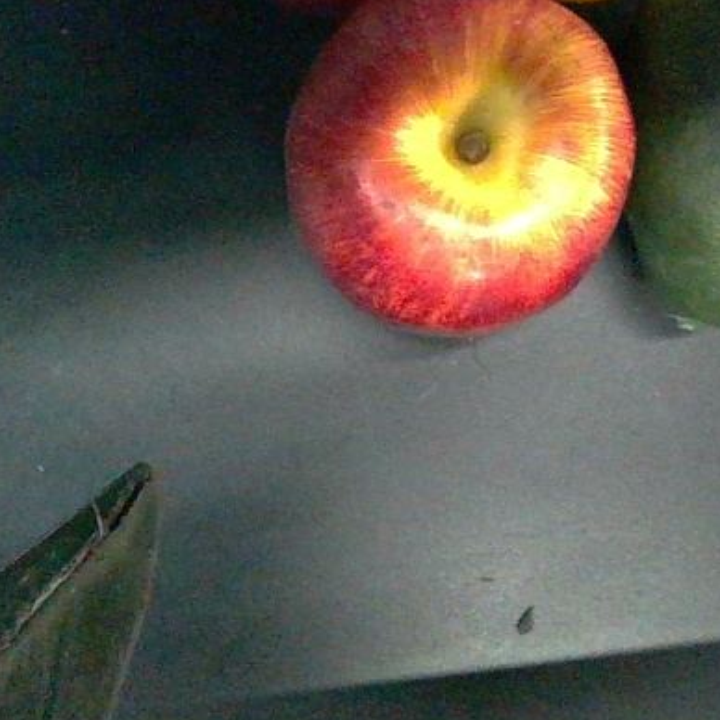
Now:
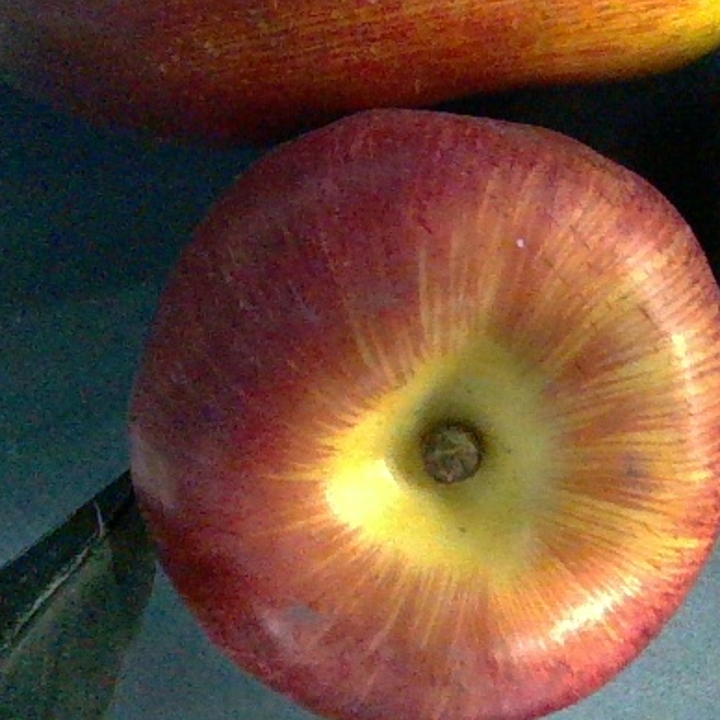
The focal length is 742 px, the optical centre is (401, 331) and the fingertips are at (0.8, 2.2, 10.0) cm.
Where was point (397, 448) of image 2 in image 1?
[443, 139]
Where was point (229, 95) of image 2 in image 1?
out of view
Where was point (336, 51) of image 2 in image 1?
out of view
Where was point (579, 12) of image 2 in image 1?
out of view
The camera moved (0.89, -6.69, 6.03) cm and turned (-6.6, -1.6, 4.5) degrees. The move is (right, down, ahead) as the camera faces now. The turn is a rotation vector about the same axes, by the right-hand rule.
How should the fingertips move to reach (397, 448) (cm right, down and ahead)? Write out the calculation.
Same point in image 1: (443, 139)
Lens distortion: small
Corrected for the turn = (443, 139) rotated by (6.6, 1.6, -4.5) degrees = (447, 41)
Disparity in y = 41 − 448 = -407 px
Pixels from centre = 41 − 331 = -290 px
Depth = (focal length × move down − pixels from centre × move ahead) / disparity = (742 × (-6.69) − (-290) × 6.03) / (-407) = (-4963.98 − (-1748.7)) / (-407) = -3215.28 / (-407) = 7.9 cm
Right of the camera = (x − centre x) × depth / focal length = (397 − 401) × 7.9 / 742 = 0.0 cm
Down from the camera = (y − centre y) × depth / focal length = (448 − 331) × 7.9 / 742 = 1.2 cm
Offset = (right, down, depth) − fingertips = (0.0, 1.2, 7.9) − (0.8, 2.2, 10.0) = (-0.8, -1.0, -2.1) cm
Between the fingers? no
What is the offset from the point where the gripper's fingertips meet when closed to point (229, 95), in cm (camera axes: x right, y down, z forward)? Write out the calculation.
Same point in image 1: out of view, so can't triangulate
Depth by eye ≈ 8.8 cm
Right of the camera = (x − centre x) × depth / focal length = (229 − 401) × 8.8 / 742 = -2.0 cm
Down from the camera = (y − centre y) × depth / focal length = (95 − 331) × 8.8 / 742 = -2.8 cm
Offset = (right, down, depth) − fingertips = (-2.0, -2.8, 8.8) − (0.8, 2.2, 10.0) = (-2.8, -5.0, -1.2) cm
Between the fingers? no
